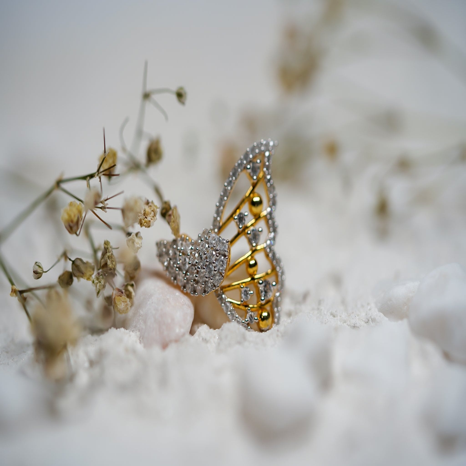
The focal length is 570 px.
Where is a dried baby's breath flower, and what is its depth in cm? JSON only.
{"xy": [54, 333], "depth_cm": 5.5}
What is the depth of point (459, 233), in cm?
9.6
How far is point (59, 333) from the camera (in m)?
0.055
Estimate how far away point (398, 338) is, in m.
0.060
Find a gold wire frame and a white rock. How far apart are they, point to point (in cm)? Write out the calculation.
Gold wire frame: at (249, 256), depth ≈ 7.5 cm
White rock: at (276, 393), depth ≈ 5.4 cm
Difference across the image ≈ 1.2 cm
Depth difference = 7.5 - 5.4 = 2.1 cm
Total distance = √(difference across the image² + depth difference²) = √(1.2² + 2.1²) = 2.4 cm
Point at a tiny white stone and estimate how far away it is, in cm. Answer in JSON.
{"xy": [160, 313], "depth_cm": 6.7}
